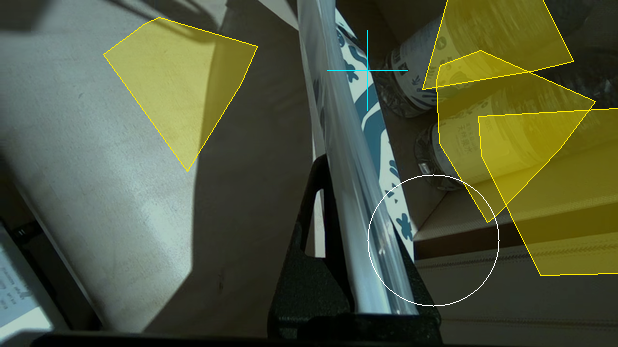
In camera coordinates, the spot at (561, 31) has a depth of 22 centimeters.
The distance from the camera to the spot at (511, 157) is 25 centimeters.
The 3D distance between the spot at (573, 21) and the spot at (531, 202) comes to 13 centimeters.
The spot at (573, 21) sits 21 centimeters from the camera.
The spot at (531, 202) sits 21 centimeters from the camera.
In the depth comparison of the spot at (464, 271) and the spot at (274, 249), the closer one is the spot at (274, 249).
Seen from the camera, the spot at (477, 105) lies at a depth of 27 centimeters.
